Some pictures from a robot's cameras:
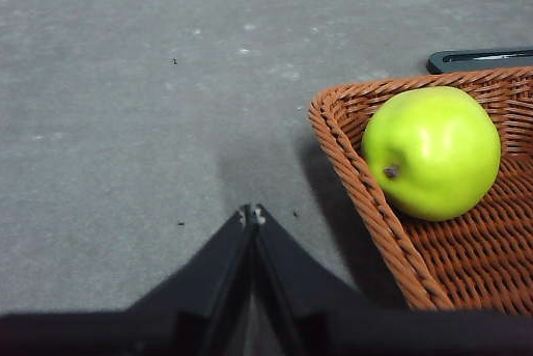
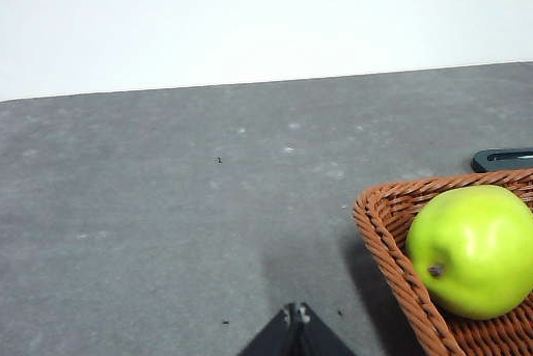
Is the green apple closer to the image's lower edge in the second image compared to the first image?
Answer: Yes.
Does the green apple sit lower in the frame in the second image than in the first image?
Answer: Yes.
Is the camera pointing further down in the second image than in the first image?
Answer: No.
